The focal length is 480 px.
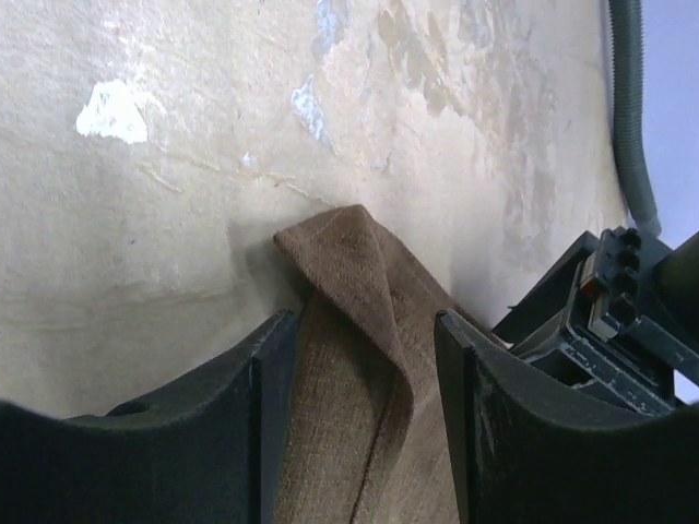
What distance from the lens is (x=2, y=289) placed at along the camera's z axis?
113 millimetres

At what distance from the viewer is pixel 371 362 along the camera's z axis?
191 mm

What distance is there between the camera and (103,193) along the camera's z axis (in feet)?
0.418

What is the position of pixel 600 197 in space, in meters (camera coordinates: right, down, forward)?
(0.229, -0.059, 0.422)

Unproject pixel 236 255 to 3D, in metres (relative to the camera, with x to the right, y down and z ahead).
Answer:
(-0.037, -0.002, 0.157)

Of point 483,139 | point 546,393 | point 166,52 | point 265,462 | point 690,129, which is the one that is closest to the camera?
point 546,393

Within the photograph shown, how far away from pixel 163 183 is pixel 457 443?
10.7 centimetres

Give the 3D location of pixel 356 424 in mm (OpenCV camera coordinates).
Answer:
(3, 65, 188)

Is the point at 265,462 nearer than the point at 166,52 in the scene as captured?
Yes

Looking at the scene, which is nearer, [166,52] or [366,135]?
[166,52]

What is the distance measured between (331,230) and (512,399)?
0.111 m

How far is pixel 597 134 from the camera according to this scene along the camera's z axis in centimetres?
41.1

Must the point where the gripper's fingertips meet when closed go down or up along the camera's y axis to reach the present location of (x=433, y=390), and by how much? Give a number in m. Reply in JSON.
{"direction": "down", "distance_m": 0.044}

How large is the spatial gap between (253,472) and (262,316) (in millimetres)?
74

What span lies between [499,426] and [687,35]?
58.4 centimetres

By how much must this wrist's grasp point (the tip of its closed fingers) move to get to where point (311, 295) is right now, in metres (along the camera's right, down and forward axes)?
(-0.019, -0.005, 0.029)

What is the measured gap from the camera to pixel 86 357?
0.126 metres

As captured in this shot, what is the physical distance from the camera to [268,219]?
165 millimetres

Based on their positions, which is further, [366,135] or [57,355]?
[366,135]

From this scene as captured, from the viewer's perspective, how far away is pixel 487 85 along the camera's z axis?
0.878 feet

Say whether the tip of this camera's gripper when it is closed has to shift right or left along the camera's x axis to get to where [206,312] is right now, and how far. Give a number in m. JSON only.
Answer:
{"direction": "left", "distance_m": 0.050}

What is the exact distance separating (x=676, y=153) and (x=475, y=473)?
1.759 feet

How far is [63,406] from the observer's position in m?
0.122

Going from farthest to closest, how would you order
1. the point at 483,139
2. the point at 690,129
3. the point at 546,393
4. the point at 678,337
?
1. the point at 690,129
2. the point at 483,139
3. the point at 678,337
4. the point at 546,393

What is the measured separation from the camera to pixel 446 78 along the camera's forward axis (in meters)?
0.238

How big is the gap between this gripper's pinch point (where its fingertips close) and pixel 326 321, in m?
0.032

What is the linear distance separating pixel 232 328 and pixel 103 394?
42 mm
